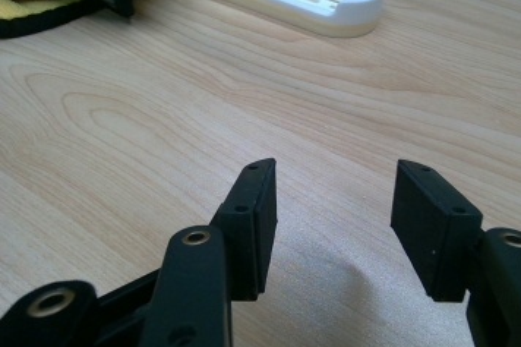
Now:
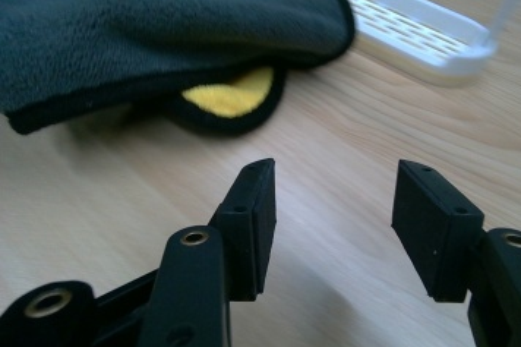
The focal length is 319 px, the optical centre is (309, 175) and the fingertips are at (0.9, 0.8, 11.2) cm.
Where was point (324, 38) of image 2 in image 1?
out of view
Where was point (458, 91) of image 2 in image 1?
[354, 40]
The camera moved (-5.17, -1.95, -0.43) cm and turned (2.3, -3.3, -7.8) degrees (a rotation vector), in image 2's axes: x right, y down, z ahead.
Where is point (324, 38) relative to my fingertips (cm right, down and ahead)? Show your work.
In image 1: out of view, so can't triangulate
Depth by eye: about 19.2 cm
Right of the camera = (x - centre x) * depth / focal length = (324 - 309) * 19.2 / 319 = 0.9 cm
Down from the camera = (y - centre y) * depth / focal length = (38 - 175) * 19.2 / 319 = -8.2 cm
Offset = (right, down, depth) - fingertips = (0.9, -8.2, 19.2) - (0.9, 0.8, 11.2) = (0.0, -9.0, 8.0) cm
Between the fingers? no
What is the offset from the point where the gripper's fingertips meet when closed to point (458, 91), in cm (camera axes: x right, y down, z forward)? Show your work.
In image 1: (354, 40)
Lens distortion: small
Without the rotation = (354, 40) rotated by (-2.3, 3.3, 7.8) degrees = (389, 62)
Parallax in x = 389 - 458 = -69 px
Pixels from centre = 389 - 309 = 80 px
Depth = (focal length * move right - pixels from centre * move ahead) / parallax = (319 * (-5.17) - 80 * (-0.43)) / (-69) = (-1649.23 - (-34.4)) / (-69) = -1614.83 / (-69) = 23.4 cm
Right of the camera = (x - centre x) * depth / focal length = (458 - 309) * 23.4 / 319 = 10.9 cm
Down from the camera = (y - centre y) * depth / focal length = (91 - 175) * 23.4 / 319 = -6.2 cm
Offset = (right, down, depth) - fingertips = (10.9, -6.2, 23.4) - (0.9, 0.8, 11.2) = (10.0, -7.0, 12.2) cm
Between the fingers? no
